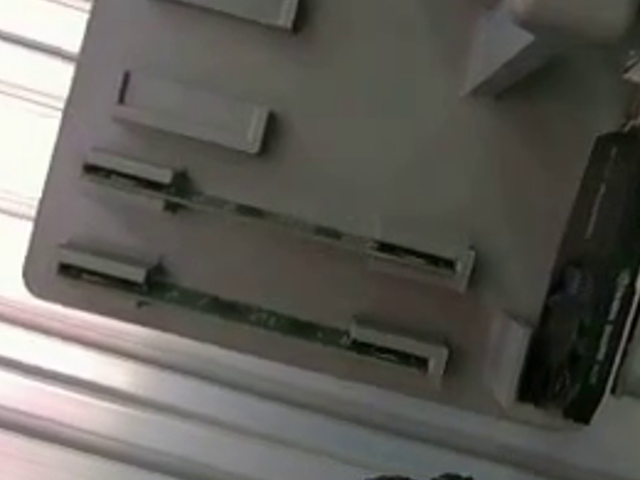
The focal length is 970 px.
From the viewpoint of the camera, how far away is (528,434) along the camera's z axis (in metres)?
0.374

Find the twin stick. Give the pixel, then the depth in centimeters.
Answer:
[257, 311], 35.9 centimeters

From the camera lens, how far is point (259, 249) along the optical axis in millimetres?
363

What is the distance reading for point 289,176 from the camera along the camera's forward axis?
361 mm

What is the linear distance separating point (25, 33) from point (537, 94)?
195 millimetres

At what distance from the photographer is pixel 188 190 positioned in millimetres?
359

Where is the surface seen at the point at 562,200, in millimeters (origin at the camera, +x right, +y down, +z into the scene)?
(91, -15, 358)

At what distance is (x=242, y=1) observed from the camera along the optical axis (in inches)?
13.83

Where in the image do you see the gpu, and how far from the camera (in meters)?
(281, 220), 0.357 meters

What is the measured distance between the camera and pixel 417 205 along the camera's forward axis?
360 mm

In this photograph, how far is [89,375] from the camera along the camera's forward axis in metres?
0.378

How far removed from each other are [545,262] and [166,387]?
15.2 centimetres

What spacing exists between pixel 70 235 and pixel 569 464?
21.0 centimetres

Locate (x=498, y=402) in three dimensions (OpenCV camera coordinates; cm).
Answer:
(6.7, 6.0, 36.0)

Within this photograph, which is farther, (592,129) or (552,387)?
(592,129)

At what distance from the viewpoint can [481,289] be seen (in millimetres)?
359

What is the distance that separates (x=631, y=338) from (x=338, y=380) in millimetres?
124

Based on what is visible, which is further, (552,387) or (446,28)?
(446,28)
